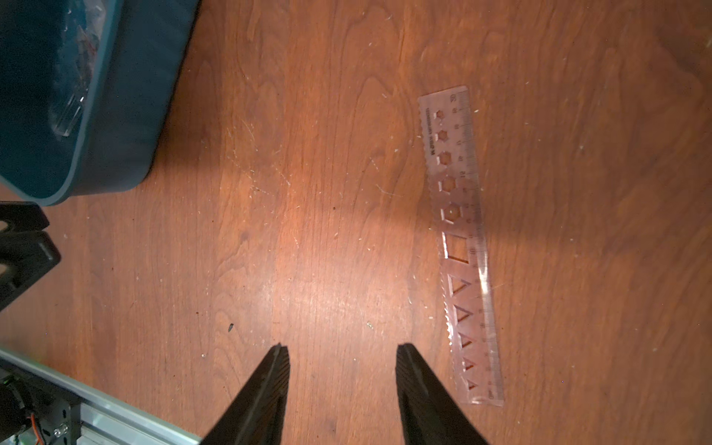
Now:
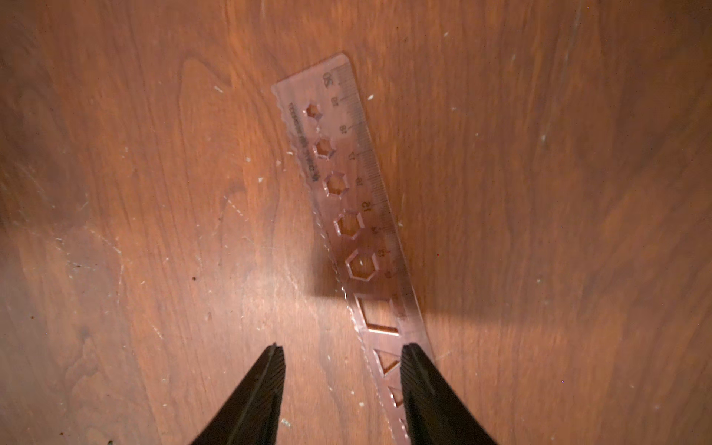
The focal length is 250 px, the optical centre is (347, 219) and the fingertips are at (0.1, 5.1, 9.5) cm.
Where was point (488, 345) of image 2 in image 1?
[531, 282]
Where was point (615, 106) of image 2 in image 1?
[628, 134]
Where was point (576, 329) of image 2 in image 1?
[596, 277]
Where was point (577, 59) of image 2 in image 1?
[605, 105]
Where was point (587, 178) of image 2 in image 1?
[608, 175]
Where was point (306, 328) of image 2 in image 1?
[403, 252]
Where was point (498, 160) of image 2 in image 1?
[551, 157]
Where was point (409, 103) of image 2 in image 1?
[499, 117]
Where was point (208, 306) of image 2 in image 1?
[338, 229]
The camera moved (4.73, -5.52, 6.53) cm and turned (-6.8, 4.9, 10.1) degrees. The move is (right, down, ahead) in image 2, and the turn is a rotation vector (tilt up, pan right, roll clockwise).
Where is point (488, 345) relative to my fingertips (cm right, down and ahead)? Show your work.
In image 1: (531, 282)
Lens distortion: small
Corrected for the turn = (531, 282) rotated by (6.8, -4.9, -10.1) degrees = (503, 220)
Disparity in y = 220 - 345 = -125 px
Pixels from centre = 220 - 219 = 1 px
Depth = (focal length * move down - pixels from centre * move ahead) / disparity = (250 * (-5.52) - 1 * 6.53) / (-125) = (-1380 - 6.53) / (-125) = -1386.53 / (-125) = 11.1 cm
Right of the camera: about 6.3 cm
Down from the camera: about 5.2 cm
From the fingertips = (right, down, depth) - fingertips = (6.3, 5.2, 11.1) - (0.1, 5.1, 9.5) = (6.2, 0.1, 1.6) cm
Would the fingertips close on that exact spot? no
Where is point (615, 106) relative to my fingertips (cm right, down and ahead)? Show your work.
In image 1: (628, 134)
Lens distortion: small
Corrected for the turn = (628, 134) rotated by (6.8, -4.9, -10.1) degrees = (577, 63)
Disparity in y = 63 - 106 = -43 px
Pixels from centre = 63 - 219 = -156 px
Depth = (focal length * move down - pixels from centre * move ahead) / disparity = (250 * (-5.52) - (-156) * 6.53) / (-43) = (-1380 - (-1018.68)) / (-43) = -361.32 / (-43) = 8.4 cm
Right of the camera: about 9.1 cm
Down from the camera: about -3.6 cm
From the fingertips = (right, down, depth) - fingertips = (9.1, -3.6, 8.4) - (0.1, 5.1, 9.5) = (9.0, -8.7, -1.1) cm
Would the fingertips close on that exact spot? no
